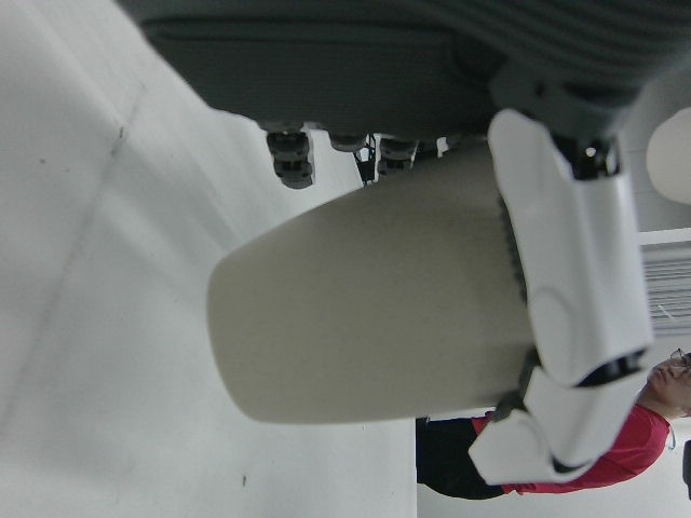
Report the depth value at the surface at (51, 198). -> 208 millimetres.
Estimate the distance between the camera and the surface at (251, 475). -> 363 millimetres.
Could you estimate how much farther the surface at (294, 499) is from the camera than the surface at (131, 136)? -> 177 millimetres.
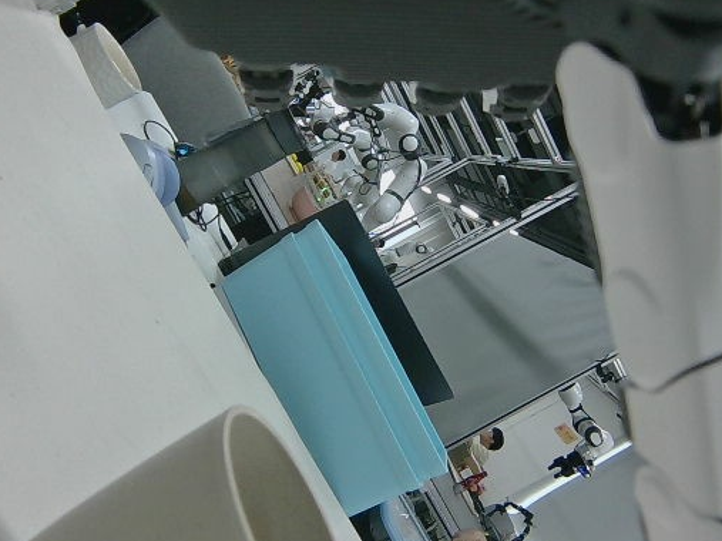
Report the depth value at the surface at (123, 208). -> 534 millimetres.
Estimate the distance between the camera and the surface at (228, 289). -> 769 millimetres.
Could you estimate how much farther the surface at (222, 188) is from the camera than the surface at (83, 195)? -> 522 millimetres.
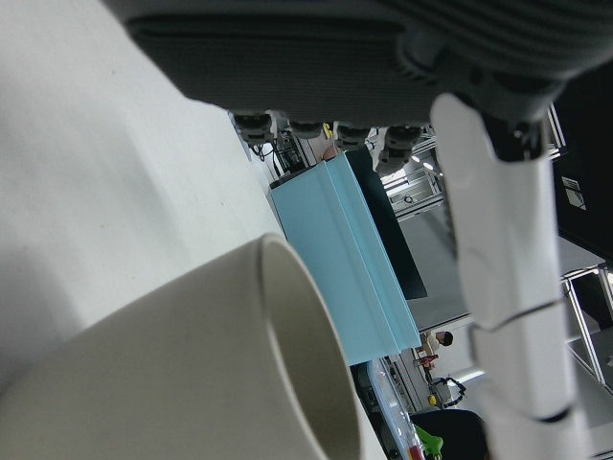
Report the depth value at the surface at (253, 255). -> 122 millimetres.
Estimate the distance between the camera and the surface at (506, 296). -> 80 millimetres.
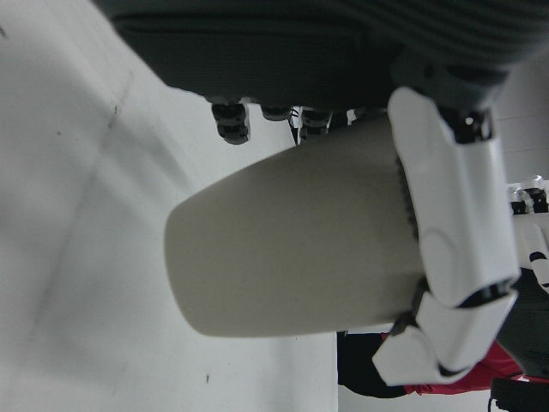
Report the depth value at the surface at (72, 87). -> 226 millimetres.
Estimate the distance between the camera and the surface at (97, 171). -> 241 millimetres.
